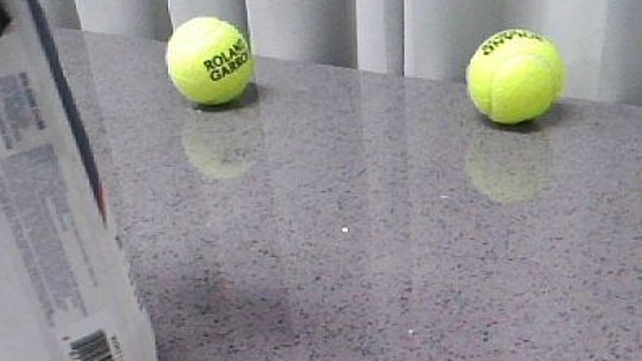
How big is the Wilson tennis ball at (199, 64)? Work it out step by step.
True size ~ 6.6 cm
Opposite edges: (171, 79), (245, 42)
Size in the image = sqrt((245 - 171)**2 + (79 - 42)**2) = 83 px
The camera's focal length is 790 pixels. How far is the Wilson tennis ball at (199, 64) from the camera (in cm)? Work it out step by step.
Distance from the camera = focal length * true size / size in the image = 790 * 6.6 / 83 = 62.8 cm
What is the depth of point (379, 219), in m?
0.491
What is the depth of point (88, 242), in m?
0.282
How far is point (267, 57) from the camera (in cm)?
77.1
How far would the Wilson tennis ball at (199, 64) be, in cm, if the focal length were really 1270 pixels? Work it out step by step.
Distance from the camera = focal length * true size / size in the image = 1270 * 6.6 / 83 = 101.0 cm
